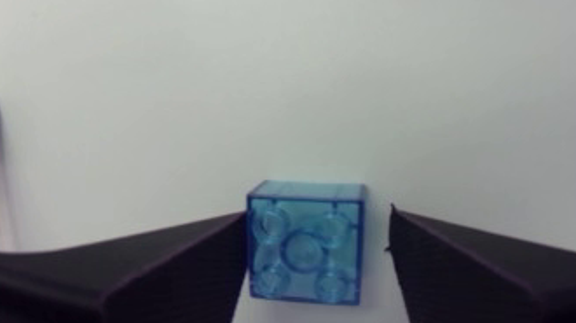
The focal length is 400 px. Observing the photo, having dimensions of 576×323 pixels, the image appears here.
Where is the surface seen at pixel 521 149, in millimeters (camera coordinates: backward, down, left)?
(-105, -2, -70)

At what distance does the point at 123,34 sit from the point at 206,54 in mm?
35

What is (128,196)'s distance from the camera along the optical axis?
5.27 inches

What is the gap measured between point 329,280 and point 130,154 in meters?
0.079

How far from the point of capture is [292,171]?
0.394ft

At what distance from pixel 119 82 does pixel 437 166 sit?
109 mm

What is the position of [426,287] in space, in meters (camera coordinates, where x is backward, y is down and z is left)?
(-0.076, 0.027, -0.028)

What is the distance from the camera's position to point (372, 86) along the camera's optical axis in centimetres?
11.1

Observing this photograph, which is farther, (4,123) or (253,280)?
(4,123)

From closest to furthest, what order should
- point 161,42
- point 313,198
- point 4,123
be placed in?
1. point 313,198
2. point 161,42
3. point 4,123

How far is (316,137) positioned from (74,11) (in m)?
0.105

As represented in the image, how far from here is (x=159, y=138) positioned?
0.419 ft

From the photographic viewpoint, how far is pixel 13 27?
0.137m

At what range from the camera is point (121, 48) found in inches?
4.98

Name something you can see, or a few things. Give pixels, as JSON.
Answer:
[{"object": "see-through blue duplo brick", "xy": [308, 245]}]

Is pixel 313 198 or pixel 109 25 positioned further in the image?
pixel 109 25

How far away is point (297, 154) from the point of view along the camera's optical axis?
0.119 metres

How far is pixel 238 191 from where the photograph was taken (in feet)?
0.409
